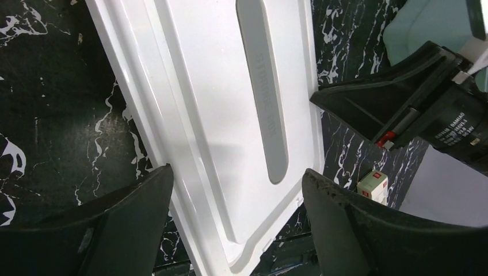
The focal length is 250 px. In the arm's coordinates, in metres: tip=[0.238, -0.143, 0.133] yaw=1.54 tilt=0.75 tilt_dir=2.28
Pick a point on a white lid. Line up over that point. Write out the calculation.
White lid: pixel (171, 39)
Spot straight below the gripper: (206, 148)
Gap right in the image ≈ -0.014 m
Gap up in the image ≈ 0.073 m
Image right, in the arm's axes = (cos(yaw), sin(yaw)) = (cos(1.54), sin(1.54)) = (0.031, 1.000)
Image up, in the arm's axes = (-sin(yaw), cos(yaw)) = (-1.000, 0.031)
Move = gap right × image right + gap up × image up = -0.014 × (0.031, 1.000) + 0.073 × (-1.000, 0.031) = (-0.073, -0.012) m
New position = tip + move = (0.238, -0.143) + (-0.073, -0.012) = (0.165, -0.155) m
Distance to move = √((-0.073)² + (-0.012)²) = 0.074 m
Lined up to begin with (within 0.02 m)? 0.074 ≥ 0.02, so no
